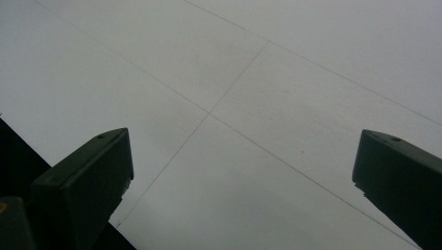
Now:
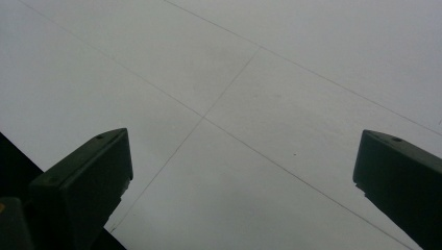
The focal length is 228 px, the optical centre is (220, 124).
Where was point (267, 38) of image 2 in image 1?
[275, 31]
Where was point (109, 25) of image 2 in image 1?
[116, 20]
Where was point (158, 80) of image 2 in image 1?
[164, 76]
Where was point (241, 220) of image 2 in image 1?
[246, 218]
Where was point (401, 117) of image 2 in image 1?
[416, 113]
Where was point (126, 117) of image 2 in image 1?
[132, 113]
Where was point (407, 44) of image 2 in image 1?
[424, 36]
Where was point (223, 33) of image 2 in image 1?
[230, 27]
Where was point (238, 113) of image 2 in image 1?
[244, 109]
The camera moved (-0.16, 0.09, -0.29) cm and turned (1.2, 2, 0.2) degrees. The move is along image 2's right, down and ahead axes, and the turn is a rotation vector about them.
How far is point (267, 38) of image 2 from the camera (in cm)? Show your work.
Match in image 1: (275, 31)
Lens distortion: small
Without the rotation = (275, 31) rotated by (-1.2, -2, -0.2) degrees = (266, 37)
Disparity in x = 266 - 267 = -1 px, too small to triangulate
Estimated depth ≈ 22.6 cm
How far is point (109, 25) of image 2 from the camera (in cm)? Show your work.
Match in image 1: (116, 20)
Lens distortion: small
Without the rotation = (116, 20) rotated by (-1.2, -2, -0.2) degrees = (107, 24)
Disparity in x = 107 - 109 = -2 px, too small to triangulate
Estimated depth ≈ 24.1 cm
